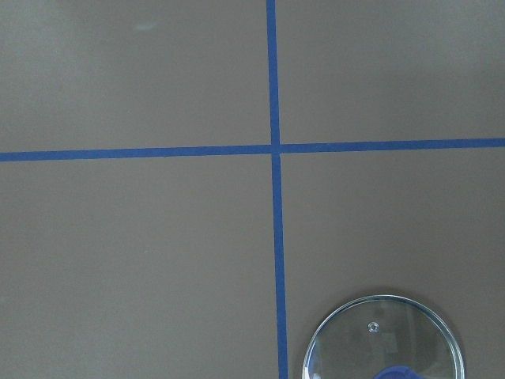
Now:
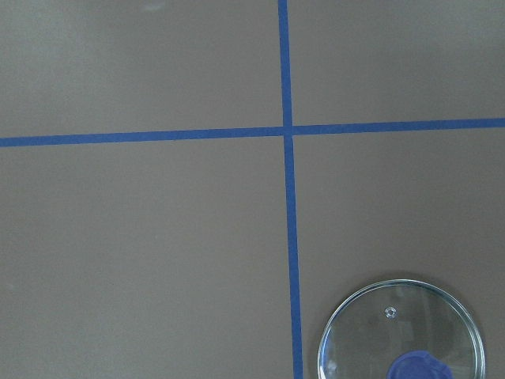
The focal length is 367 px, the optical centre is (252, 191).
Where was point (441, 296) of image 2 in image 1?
[422, 311]
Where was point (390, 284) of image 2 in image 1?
[374, 299]
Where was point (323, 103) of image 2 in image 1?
[310, 122]
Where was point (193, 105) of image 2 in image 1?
[183, 123]
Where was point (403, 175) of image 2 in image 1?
[387, 193]
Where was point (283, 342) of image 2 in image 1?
[269, 356]
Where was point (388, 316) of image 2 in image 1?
[371, 330]
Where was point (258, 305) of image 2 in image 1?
[245, 319]
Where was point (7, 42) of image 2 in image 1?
[0, 58]
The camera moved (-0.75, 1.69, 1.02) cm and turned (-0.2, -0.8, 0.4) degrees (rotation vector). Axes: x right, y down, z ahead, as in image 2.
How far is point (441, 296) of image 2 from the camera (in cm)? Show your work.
In image 1: (422, 311)
Lens distortion: small
Without the rotation = (422, 311) rotated by (0.2, 0.8, -0.4) degrees = (429, 309)
Shift in y = 309 − 296 = 13 px
Pixels from centre = 309 − 191 = 118 px
Depth = (focal length × move down − pixels from centre × move ahead) / shift = (367 × 1.69 − 118 × 1.02) / 13 = (620.23 − 120.36) / 13 = 499.87 / 13 = 38.5 cm
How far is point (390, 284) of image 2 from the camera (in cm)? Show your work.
In image 1: (374, 299)
Lens distortion: small
Without the rotation = (374, 299) rotated by (0.2, 0.8, -0.4) degrees = (380, 297)
Shift in y = 297 − 284 = 13 px
Pixels from centre = 297 − 191 = 106 px
Depth = (focal length × move down − pixels from centre × move ahead) / shift = (367 × 1.69 − 106 × 1.02) / 13 = (620.23 − 108.12) / 13 = 512.11 / 13 = 39.4 cm
